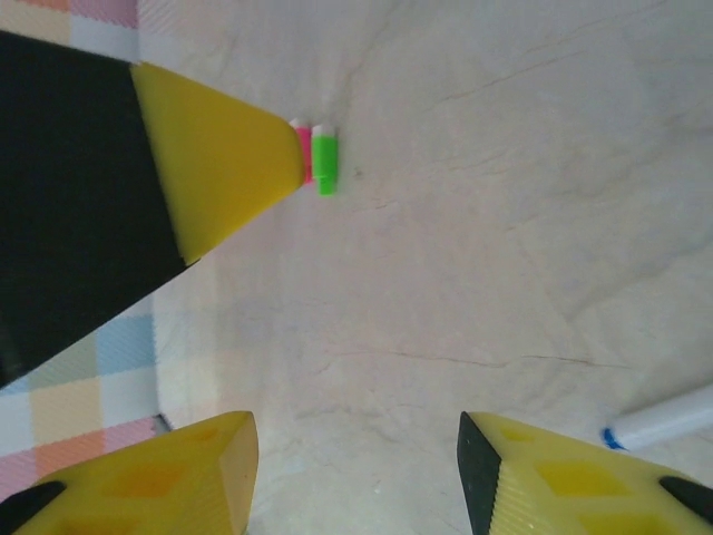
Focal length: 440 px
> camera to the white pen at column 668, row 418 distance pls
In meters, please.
approximately 0.133 meters
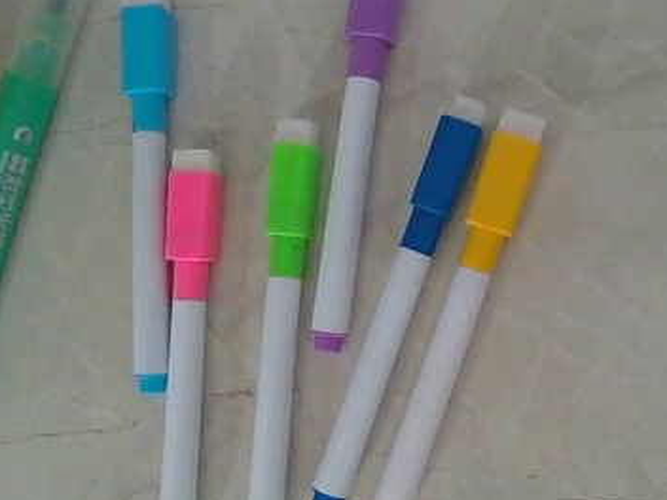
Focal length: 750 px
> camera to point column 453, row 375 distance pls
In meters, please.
approximately 0.188 meters
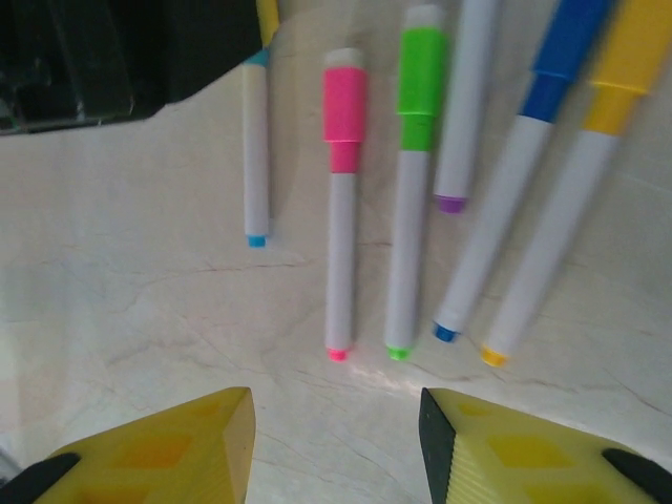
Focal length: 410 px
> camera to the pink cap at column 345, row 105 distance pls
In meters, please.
approximately 0.139 meters
